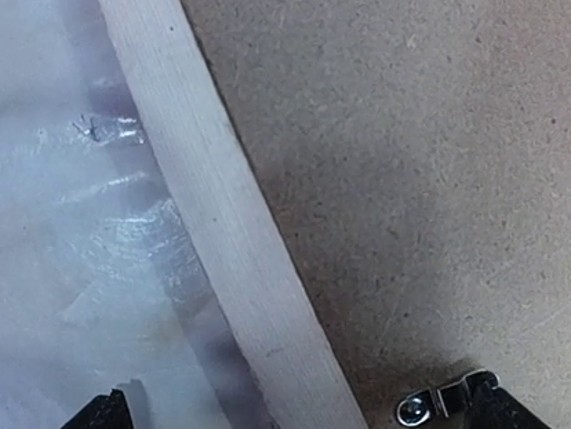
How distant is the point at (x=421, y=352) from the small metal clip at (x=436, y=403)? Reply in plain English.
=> 1.4 cm or so.
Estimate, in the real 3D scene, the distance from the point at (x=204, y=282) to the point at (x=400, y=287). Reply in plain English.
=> About 4.3 cm apart.
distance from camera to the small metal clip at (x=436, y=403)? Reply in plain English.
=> It's 10.2 cm away.
